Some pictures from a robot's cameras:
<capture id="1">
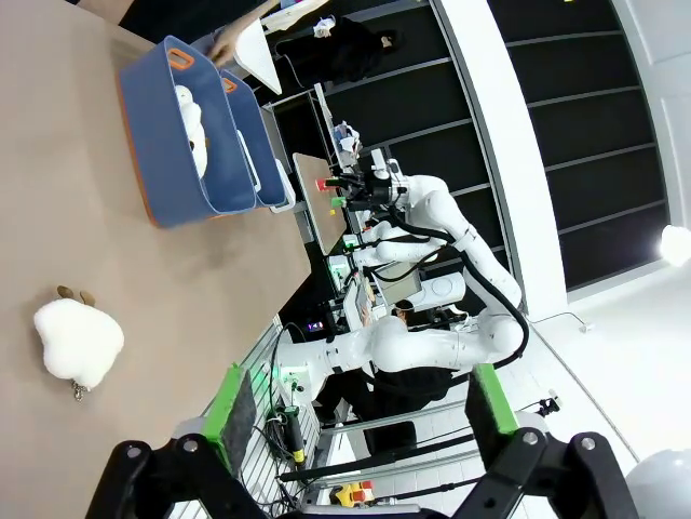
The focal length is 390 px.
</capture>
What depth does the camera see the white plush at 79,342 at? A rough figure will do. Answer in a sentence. That's 0.3 meters.
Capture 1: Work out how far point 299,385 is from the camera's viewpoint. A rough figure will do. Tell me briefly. 1.1 meters, roughly.
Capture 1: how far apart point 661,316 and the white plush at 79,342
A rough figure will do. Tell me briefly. Roughly 4.7 meters in a straight line.
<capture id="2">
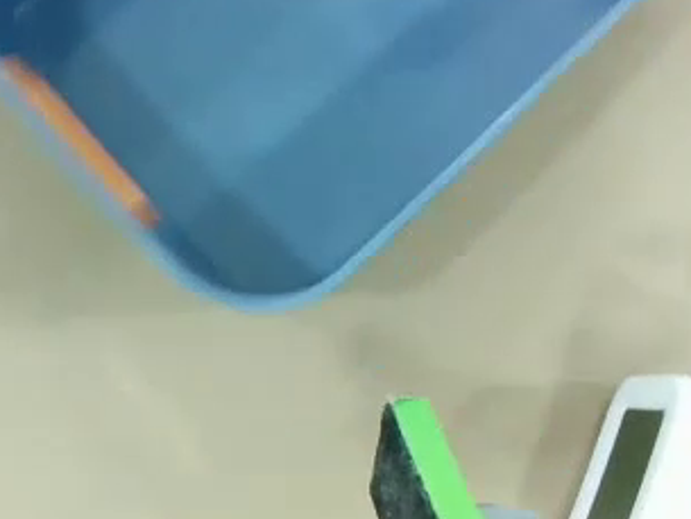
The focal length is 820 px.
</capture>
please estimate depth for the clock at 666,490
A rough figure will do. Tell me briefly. 0.3 meters or so.
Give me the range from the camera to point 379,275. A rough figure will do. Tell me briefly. Depth: 0.3 meters.
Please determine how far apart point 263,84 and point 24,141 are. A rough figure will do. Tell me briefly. Estimated: 0.1 meters.
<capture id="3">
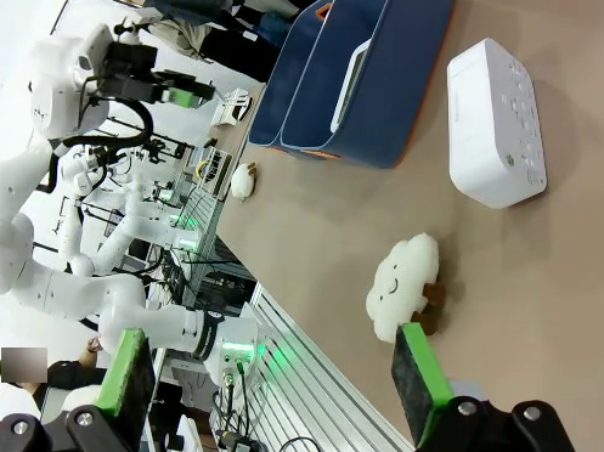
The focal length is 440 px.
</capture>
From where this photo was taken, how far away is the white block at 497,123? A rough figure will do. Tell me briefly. Around 0.3 meters.
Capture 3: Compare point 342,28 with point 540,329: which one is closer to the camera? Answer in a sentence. I'd say point 540,329.
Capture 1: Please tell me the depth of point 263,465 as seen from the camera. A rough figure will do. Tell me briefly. Close to 0.9 meters.
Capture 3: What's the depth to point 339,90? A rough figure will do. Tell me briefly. Roughly 0.7 meters.
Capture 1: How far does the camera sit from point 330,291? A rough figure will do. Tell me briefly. Roughly 2.1 meters.
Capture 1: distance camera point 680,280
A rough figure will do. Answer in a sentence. It's 3.6 meters away.
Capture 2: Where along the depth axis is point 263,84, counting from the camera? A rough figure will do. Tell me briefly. About 0.3 meters from the camera.
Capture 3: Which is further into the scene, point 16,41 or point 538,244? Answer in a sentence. The more distant is point 16,41.
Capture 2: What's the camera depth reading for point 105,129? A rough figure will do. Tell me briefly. Somewhere near 0.3 meters.
